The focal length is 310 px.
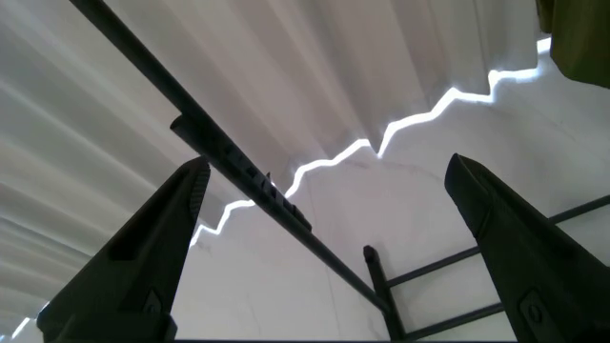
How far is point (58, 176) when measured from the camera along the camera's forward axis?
3.493 ft

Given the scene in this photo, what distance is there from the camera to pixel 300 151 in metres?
1.226

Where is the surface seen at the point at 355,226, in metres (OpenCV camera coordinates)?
(0.168, 0.174, 1.012)

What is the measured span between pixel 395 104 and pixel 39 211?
1.383 meters

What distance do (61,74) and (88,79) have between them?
6.8 cm

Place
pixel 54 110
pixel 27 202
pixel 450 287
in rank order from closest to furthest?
pixel 450 287
pixel 54 110
pixel 27 202

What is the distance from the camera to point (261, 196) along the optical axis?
42.8cm

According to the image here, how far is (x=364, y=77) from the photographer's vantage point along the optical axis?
3.437ft

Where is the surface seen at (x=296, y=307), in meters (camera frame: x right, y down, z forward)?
(-0.020, 0.405, 0.932)

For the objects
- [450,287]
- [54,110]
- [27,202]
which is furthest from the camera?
[27,202]

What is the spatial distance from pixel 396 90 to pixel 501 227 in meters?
1.018

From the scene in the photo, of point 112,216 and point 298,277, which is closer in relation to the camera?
point 298,277

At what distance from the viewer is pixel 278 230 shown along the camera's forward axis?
1168mm

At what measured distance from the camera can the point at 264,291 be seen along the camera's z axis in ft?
3.371

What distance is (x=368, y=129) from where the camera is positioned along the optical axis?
1.154 metres

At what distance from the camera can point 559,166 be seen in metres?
0.810

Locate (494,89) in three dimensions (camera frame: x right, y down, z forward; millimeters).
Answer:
(666, -295, 1074)

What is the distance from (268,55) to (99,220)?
942mm

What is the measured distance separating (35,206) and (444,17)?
155.2 cm

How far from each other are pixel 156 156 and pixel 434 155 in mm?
967

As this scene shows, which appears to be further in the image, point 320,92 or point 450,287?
point 320,92

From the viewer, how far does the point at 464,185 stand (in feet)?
0.618

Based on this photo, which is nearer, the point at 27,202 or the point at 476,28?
the point at 476,28
